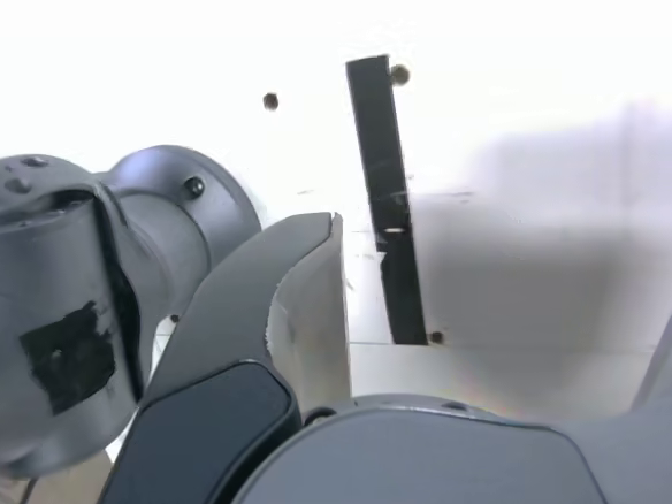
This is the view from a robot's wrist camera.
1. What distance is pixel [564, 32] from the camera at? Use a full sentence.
The depth of pixel [564, 32] is 0.175 metres.
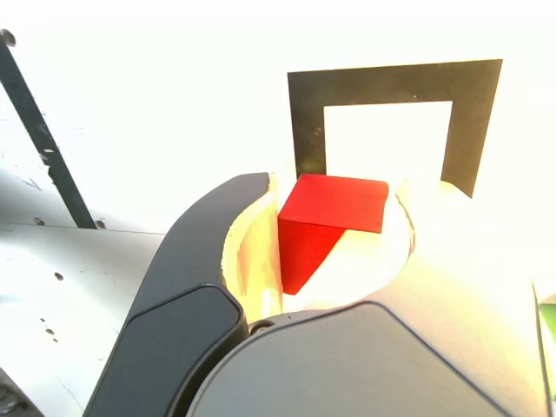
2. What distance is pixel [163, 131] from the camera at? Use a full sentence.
The depth of pixel [163, 131] is 0.209 metres.
